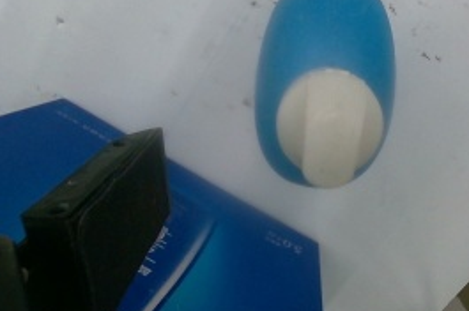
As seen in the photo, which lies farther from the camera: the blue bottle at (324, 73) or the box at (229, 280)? box
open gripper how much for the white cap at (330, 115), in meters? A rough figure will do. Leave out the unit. 0.03
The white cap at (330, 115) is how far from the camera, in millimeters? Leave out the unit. 110
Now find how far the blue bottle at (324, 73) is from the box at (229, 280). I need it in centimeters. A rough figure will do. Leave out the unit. 17
